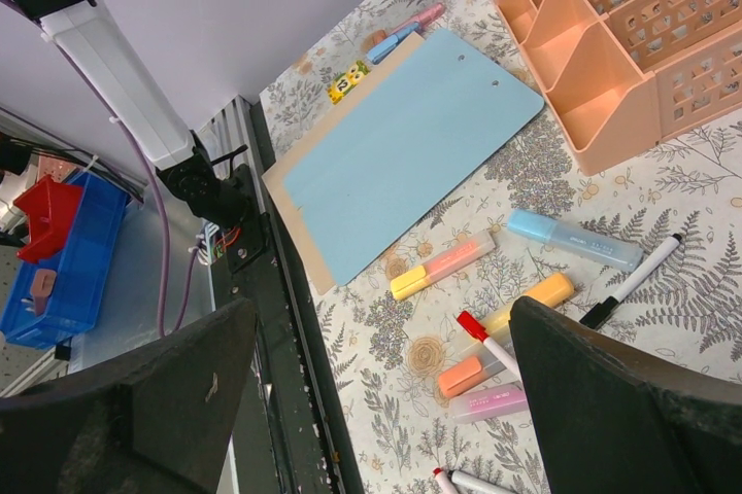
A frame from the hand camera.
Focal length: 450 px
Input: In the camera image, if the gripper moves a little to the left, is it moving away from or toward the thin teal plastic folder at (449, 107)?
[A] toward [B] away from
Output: [B] away from
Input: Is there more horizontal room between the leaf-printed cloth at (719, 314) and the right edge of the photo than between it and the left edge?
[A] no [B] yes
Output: [A] no
